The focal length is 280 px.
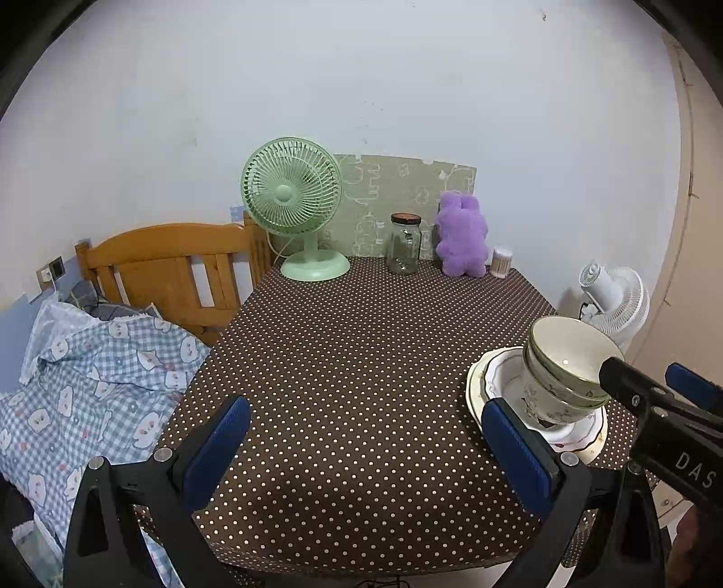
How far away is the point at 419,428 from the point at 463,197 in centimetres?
60.4

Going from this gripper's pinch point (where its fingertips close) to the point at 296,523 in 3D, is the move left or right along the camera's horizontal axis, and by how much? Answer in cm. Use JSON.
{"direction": "left", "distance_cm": 6.3}

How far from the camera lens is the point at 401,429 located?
30.3 cm

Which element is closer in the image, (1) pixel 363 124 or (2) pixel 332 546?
(2) pixel 332 546

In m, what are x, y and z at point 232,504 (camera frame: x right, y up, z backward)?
(-0.131, -0.188, -0.206)

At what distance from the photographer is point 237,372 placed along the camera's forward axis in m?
0.366

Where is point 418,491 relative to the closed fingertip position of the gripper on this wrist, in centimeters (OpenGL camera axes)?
(5.5, -14.3, -10.5)

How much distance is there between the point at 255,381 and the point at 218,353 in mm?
97

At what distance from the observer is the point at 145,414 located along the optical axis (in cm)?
45.0

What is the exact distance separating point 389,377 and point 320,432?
0.416 ft

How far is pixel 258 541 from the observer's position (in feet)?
0.582

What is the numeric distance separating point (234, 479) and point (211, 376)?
17.1cm

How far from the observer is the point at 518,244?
74.0cm

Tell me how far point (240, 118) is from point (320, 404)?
0.716 meters

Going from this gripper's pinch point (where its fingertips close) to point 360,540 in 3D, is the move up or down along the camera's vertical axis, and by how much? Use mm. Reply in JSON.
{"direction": "down", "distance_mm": 169}

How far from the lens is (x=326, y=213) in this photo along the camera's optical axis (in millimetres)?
522

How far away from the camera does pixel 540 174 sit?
0.617 m

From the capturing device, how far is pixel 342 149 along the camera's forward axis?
612mm

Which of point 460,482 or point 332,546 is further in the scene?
point 460,482

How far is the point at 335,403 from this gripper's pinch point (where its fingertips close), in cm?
22.2

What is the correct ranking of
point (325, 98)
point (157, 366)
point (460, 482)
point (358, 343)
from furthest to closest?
point (157, 366) → point (325, 98) → point (358, 343) → point (460, 482)

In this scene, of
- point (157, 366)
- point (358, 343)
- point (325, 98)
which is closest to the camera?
point (358, 343)

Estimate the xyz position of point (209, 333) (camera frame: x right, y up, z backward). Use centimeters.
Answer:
(-55.8, -6.9, -89.4)

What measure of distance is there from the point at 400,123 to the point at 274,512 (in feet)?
2.570

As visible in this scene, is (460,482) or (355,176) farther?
(355,176)

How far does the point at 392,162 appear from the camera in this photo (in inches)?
24.95

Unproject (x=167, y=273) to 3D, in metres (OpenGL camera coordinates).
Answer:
(-0.657, 0.135, -0.755)
